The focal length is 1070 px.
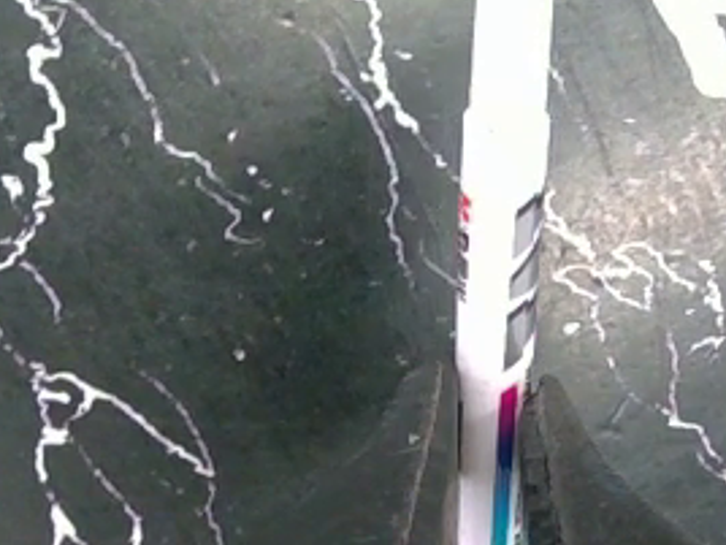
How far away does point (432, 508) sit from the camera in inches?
3.80

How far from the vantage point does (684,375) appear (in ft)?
0.72

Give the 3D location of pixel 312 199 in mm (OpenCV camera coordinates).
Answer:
(-9, -14, 213)

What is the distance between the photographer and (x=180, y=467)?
0.23 meters

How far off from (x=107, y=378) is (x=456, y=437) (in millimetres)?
118

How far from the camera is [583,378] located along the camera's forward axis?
0.722 feet

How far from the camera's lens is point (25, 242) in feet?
0.71

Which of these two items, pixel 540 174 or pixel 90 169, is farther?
pixel 90 169

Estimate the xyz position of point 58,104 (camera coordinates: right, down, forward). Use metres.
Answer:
(-0.057, -0.032, 0.210)

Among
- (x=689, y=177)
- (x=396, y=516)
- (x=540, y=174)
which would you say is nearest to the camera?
(x=396, y=516)

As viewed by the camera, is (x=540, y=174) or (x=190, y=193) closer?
(x=540, y=174)

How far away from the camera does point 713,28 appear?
0.667 feet

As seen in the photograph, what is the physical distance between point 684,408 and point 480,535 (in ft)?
0.35

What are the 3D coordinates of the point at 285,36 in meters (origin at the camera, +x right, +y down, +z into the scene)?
(-0.014, -0.045, 0.206)

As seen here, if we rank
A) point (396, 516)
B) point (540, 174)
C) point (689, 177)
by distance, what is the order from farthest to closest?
point (689, 177) → point (540, 174) → point (396, 516)

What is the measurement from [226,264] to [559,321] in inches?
2.69

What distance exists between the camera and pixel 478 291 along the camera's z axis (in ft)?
0.42

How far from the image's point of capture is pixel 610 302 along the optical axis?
0.22 metres

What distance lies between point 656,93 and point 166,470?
0.413 ft

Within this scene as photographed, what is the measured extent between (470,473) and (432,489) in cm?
2.8

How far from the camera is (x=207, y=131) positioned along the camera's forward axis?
210mm

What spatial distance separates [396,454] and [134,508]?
0.13 meters

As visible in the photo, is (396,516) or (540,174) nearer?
(396,516)
